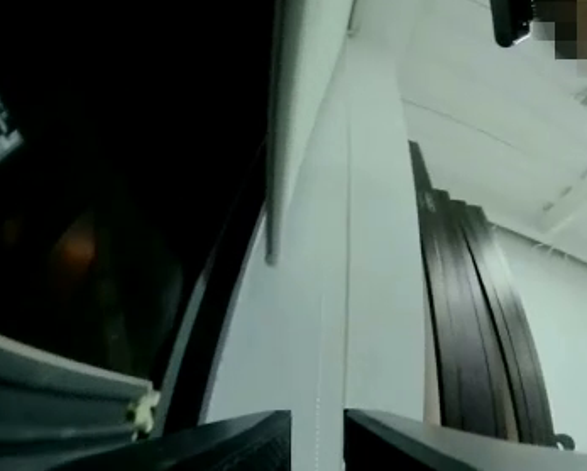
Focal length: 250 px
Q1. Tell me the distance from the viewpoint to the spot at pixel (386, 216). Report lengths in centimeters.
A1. Roughly 40.5 centimeters.

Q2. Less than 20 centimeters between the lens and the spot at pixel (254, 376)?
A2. No.

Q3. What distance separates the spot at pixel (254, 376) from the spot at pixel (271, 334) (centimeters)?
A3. Roughly 5.2 centimeters.

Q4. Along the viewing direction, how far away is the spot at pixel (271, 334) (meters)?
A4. Roughly 0.277 meters.

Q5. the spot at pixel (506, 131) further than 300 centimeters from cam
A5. No.

